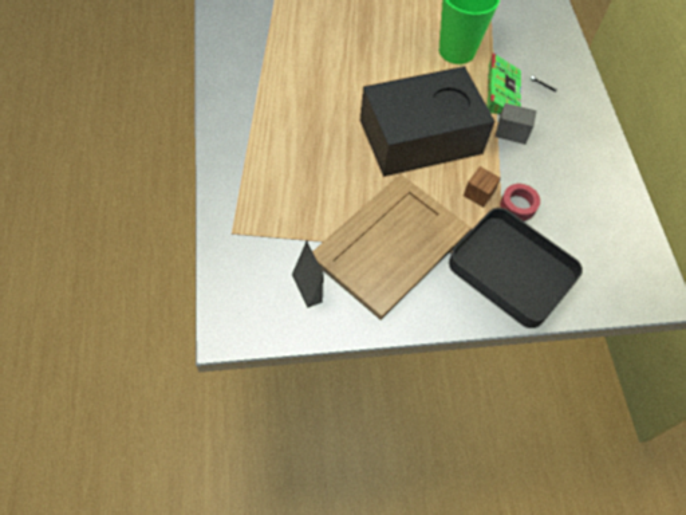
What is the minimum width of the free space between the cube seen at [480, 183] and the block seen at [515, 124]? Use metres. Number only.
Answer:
0.086
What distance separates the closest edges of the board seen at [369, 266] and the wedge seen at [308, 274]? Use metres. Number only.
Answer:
0.010
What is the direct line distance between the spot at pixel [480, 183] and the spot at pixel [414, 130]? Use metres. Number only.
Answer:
0.110
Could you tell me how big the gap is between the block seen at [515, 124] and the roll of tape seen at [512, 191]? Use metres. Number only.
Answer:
0.084
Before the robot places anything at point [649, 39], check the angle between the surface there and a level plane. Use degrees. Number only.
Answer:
90
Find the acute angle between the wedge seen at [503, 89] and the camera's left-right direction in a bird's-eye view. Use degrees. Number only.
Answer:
83
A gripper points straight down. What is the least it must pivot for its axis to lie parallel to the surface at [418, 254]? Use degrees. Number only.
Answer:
90
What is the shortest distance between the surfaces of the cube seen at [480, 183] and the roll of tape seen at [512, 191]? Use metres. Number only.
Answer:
0.012
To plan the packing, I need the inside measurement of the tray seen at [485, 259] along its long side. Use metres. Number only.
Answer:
0.135
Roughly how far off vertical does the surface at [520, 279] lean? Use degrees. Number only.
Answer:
90
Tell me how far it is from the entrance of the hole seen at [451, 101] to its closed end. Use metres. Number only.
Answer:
0.007
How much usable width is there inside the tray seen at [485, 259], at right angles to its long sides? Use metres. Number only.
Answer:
0.105
